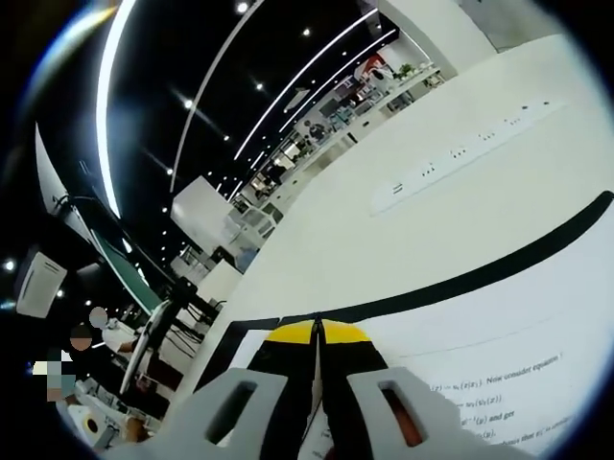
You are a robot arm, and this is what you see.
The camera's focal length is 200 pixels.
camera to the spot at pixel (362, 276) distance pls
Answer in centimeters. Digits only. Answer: 16.4
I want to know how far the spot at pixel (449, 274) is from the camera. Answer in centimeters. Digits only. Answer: 9.7
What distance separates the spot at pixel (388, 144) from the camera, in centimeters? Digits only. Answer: 40.3
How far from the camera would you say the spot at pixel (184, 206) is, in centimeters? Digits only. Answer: 382.0
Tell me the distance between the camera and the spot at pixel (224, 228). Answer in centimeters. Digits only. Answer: 406.1
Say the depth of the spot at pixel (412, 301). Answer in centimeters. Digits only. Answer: 10.4
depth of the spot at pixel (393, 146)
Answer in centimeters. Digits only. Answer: 36.0
